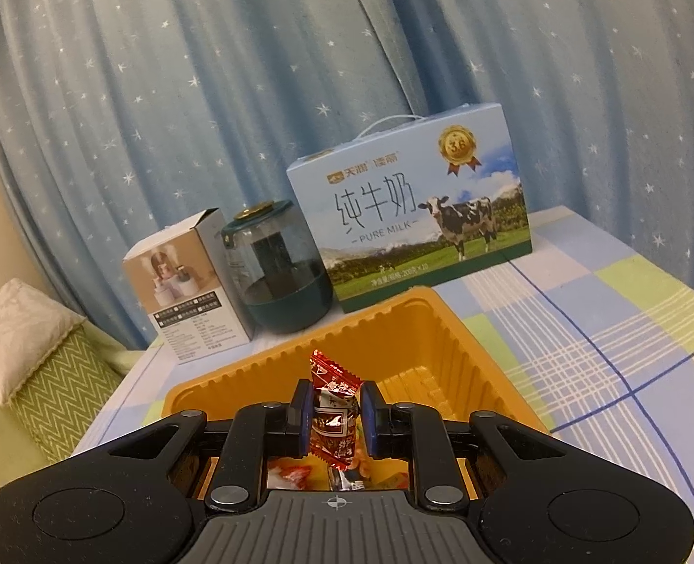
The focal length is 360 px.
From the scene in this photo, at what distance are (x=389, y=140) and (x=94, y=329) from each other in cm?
120.9

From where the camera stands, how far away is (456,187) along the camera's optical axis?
41.7 centimetres

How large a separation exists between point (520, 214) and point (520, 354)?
20.6 centimetres

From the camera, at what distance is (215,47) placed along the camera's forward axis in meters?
0.59

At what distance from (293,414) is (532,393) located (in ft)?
0.79

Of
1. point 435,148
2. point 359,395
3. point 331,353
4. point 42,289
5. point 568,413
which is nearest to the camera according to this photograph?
point 359,395

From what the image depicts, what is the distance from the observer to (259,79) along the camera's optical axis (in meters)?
0.63

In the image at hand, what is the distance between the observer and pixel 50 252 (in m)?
1.08

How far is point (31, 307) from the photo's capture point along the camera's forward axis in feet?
2.86

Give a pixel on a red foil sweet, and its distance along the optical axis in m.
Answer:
(334, 420), 0.128 m

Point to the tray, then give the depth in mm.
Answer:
(435, 334), 295 mm

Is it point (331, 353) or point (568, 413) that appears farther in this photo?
point (331, 353)

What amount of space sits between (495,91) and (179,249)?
0.54 meters

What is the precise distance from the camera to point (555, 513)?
0.04m

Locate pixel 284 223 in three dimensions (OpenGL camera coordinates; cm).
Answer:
(-7.7, 7.3, -44.1)

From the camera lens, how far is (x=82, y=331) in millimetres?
994

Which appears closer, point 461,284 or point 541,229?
point 461,284

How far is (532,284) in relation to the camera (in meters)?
0.39

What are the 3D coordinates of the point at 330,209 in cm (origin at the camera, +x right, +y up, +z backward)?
(-1.9, 8.6, -42.9)
